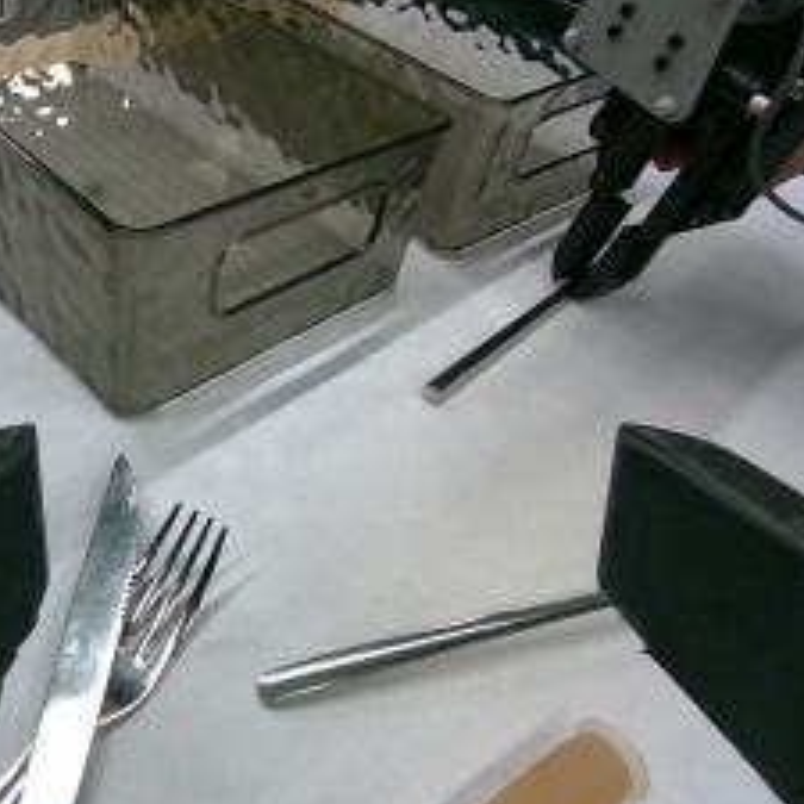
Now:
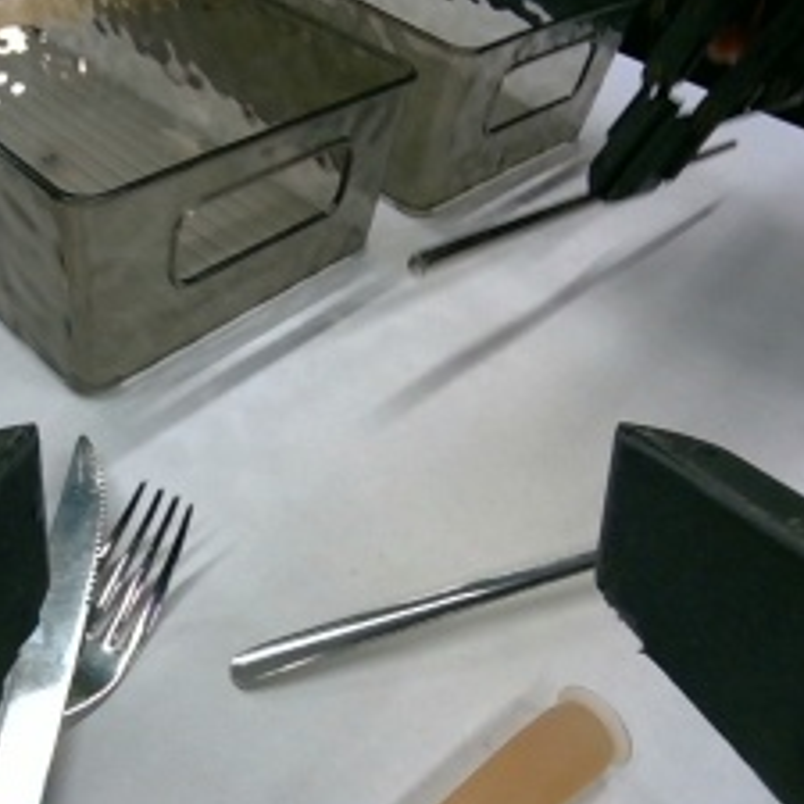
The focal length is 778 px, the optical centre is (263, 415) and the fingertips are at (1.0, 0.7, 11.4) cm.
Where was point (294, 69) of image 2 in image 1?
[332, 113]
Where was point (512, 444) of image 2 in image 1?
[535, 482]
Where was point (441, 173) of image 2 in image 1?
[470, 216]
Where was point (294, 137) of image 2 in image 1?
[334, 179]
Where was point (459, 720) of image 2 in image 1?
[479, 747]
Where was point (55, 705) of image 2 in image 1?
[89, 714]
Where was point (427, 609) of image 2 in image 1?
[449, 637]
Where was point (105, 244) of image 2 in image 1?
[151, 275]
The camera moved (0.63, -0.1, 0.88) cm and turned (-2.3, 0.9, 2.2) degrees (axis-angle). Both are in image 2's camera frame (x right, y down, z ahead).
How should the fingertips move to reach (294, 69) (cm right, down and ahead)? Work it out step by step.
Same point in image 1: (332, 113)
Lens distortion: small
Without the rotation = (332, 113) rotated by (2.3, -0.9, -2.2) degrees = (308, 75)
Parallax in x = 308 - 294 = 14 px
Pixels from centre = 308 - 263 = 45 px
Depth = (focal length × move right - pixels from centre × move ahead) / parallax = (778 × 0.63 - 45 × 0.88) / 14 = (490.14 - 39.6) / 14 = 450.54 / 14 = 32.2 cm
Right of the camera = (x - centre x) × depth / focal length = (294 - 263) × 32.2 / 778 = 1.3 cm
Down from the camera = (y - centre y) × depth / focal length = (69 - 415) × 32.2 / 778 = -14.3 cm
From the fingertips = (right, down, depth) - fingertips = (1.3, -14.3, 32.2) - (1.0, 0.7, 11.4) = (0.3, -15.0, 20.8) cm
Is that point where the fingertips would close? no
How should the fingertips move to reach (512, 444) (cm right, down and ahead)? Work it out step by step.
Same point in image 1: (535, 482)
Lens distortion: small
Without the rotation = (535, 482) rotated by (2.3, -0.9, -2.2) degrees = (522, 440)
Parallax in x = 522 - 512 = 10 px
Pixels from centre = 522 - 263 = 259 px
Depth = (focal length × move right - pixels from centre × move ahead) / parallax = (778 × 0.63 - 259 × 0.88) / 10 = (490.14 - 227.92) / 10 = 262.22 / 10 = 26.2 cm
Right of the camera = (x - centre x) × depth / focal length = (512 - 263) × 26.2 / 778 = 8.4 cm
Down from the camera = (y - centre y) × depth / focal length = (444 - 415) × 26.2 / 778 = 1.0 cm
From the fingertips = (right, down, depth) - fingertips = (8.4, 1.0, 26.2) - (1.0, 0.7, 11.4) = (7.4, 0.3, 14.8) cm
Is that point where the fingertips would close? no
